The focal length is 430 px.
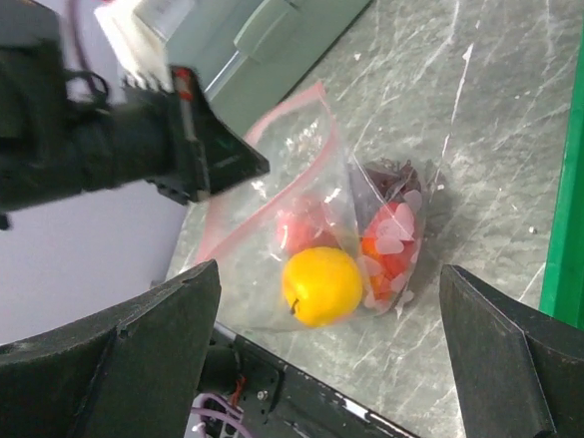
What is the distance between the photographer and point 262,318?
618 mm

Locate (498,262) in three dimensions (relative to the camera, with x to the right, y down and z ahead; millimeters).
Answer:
(201, 43, 399)

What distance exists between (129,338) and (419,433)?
40.5 cm

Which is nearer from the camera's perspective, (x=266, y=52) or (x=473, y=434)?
(x=473, y=434)

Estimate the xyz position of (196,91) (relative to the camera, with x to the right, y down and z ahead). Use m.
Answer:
(-0.068, -0.092, 0.322)

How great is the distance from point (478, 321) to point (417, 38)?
0.528 m

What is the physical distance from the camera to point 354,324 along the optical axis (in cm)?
50.3

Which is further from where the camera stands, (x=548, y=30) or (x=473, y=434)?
(x=548, y=30)

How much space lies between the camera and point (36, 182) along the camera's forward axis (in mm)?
278

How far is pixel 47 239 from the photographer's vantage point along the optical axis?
732 mm

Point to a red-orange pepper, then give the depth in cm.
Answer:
(384, 243), 41.8 cm

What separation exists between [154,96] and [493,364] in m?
0.284

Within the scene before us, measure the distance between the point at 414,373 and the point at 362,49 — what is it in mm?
442

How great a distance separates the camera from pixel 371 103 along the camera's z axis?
57.3cm

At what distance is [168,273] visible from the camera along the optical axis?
0.834 m

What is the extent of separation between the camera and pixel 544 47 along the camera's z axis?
41.8cm

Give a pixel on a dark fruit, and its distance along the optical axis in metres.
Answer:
(396, 176), 0.458 metres

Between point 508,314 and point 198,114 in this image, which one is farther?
point 198,114

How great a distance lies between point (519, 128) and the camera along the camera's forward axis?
417 mm
